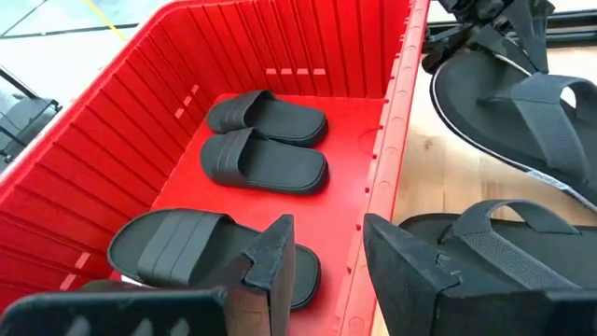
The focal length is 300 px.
Turn this picture through a half turn: is the black rubber thong flip-flop near 500,106 then on the left or right of it? Answer: Left.
An instruction says 'move ___ from the black rubber thong flip-flop near 500,106 to reach the strap near 169,260' in the camera's view. Which word would make it wrong, left or right? Answer: Right.
To grab the strap near 169,260, should the gripper move toward the left or right side of the image? Answer: Left.
